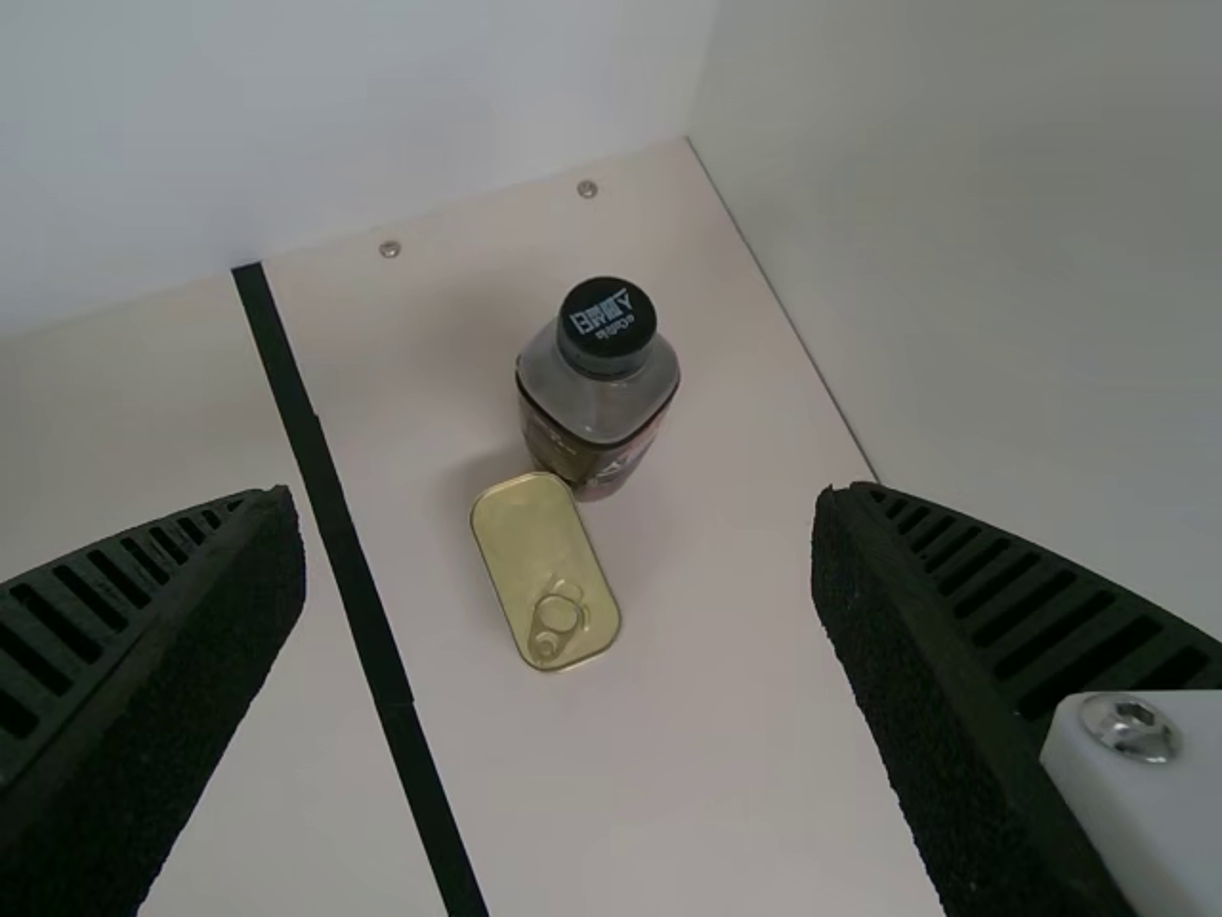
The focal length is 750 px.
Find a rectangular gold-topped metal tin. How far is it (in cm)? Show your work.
Position in the image: (562, 612)
Edge pixels: (510, 480), (580, 660)
Size in the image = √((580 − 510)² + (660 − 480)²) = 193 px
Real size ≈ 9.9 cm
Distance = focal length × real size ÷ size in the image = 750 × 9.9 ÷ 193 = 38.5 cm
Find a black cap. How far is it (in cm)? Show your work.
Position in the image: (608, 319)
Edge pixels: (607, 277), (607, 377)
Size in the image = 377 − 277 = 100 px
Real size ≈ 4.1 cm
Distance = focal length × real size ÷ size in the image = 750 × 4.1 ÷ 100 = 30.7 cm
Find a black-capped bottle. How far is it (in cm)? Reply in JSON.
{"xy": [600, 371], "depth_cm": 30.4}
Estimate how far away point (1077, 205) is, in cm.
27.9
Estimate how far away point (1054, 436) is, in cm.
32.9
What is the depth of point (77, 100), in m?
0.34
